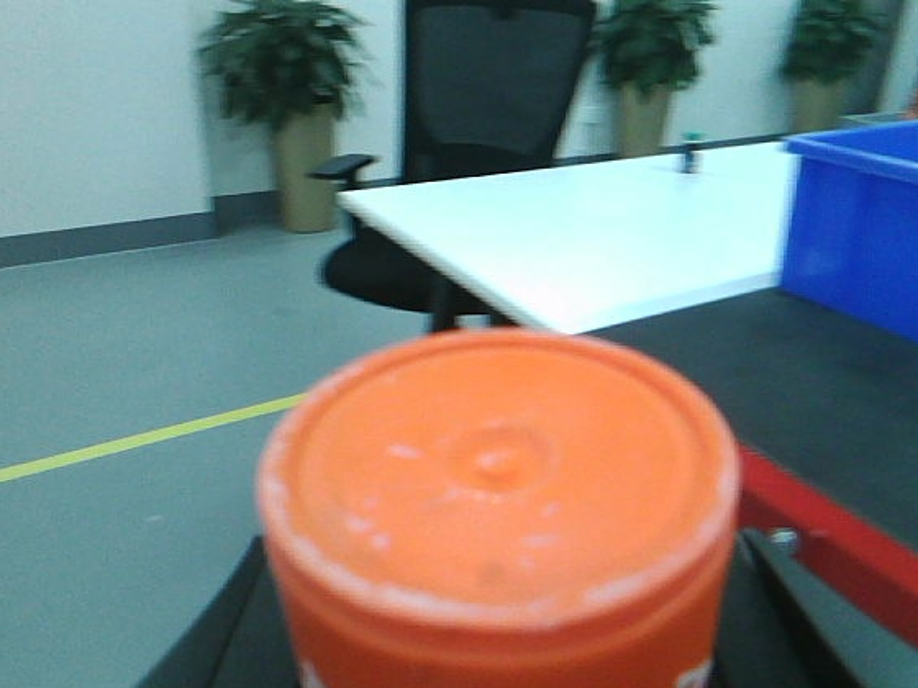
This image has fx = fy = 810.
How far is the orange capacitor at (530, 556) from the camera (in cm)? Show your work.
Real span ~ 4.2 cm
Edges: (269, 556), (730, 556)
Span in the image = 730 - 269 = 461 px
Depth = focal length * real span / span in the image = 810 * 4.2 / 461 = 7.4 cm
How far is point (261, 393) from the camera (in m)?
2.433
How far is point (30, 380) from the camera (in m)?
2.470
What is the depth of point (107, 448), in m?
2.153
